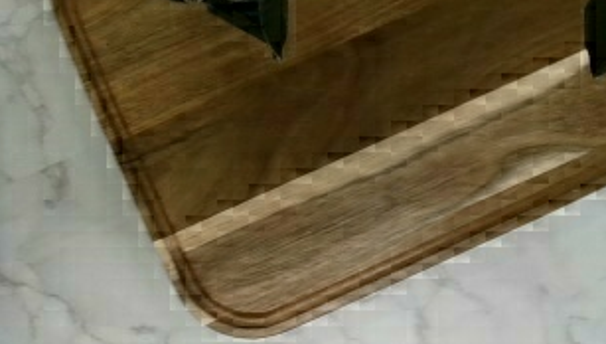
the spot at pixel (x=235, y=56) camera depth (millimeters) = 419
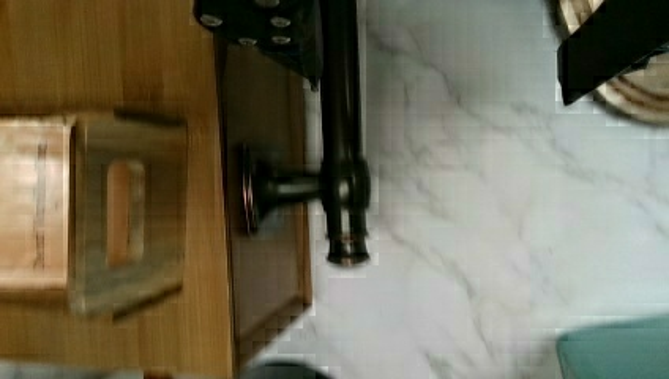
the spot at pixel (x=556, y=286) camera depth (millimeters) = 310
